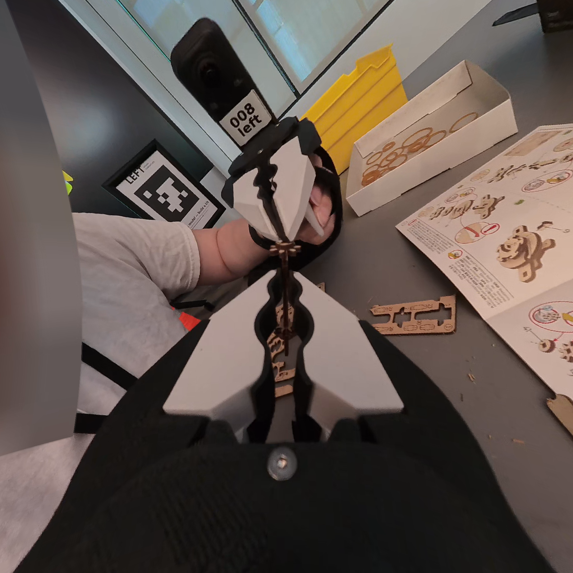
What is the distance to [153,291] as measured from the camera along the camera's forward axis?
0.36 meters

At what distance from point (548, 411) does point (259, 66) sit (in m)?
2.98

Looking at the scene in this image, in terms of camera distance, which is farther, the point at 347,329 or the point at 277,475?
the point at 347,329

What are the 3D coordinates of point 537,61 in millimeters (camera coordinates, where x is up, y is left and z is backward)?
(251, -281, -283)

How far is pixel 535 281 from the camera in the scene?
0.485 ft

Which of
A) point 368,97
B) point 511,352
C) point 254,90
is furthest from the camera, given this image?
point 368,97

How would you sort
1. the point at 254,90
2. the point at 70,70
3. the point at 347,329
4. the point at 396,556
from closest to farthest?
the point at 396,556 < the point at 347,329 < the point at 254,90 < the point at 70,70

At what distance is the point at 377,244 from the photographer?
279 mm

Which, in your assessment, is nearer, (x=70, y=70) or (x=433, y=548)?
(x=433, y=548)

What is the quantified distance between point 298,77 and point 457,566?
9.818 feet

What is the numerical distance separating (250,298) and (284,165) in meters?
0.11

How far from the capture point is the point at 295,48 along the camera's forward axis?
2.19 metres

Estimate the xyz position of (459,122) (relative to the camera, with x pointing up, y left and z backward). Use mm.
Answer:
(203, -214, -313)

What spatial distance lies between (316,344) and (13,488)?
260mm

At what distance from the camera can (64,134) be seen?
1234mm

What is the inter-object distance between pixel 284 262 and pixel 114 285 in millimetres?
279

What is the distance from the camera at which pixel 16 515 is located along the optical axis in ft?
0.57

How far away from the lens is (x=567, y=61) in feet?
0.82

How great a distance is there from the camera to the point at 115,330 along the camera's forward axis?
0.29 m

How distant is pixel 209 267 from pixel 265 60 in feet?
8.76

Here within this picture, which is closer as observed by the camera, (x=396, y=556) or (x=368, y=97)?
(x=396, y=556)

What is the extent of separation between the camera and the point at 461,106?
0.33 metres

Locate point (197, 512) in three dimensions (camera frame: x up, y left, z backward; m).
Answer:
(-0.040, 0.016, -0.043)
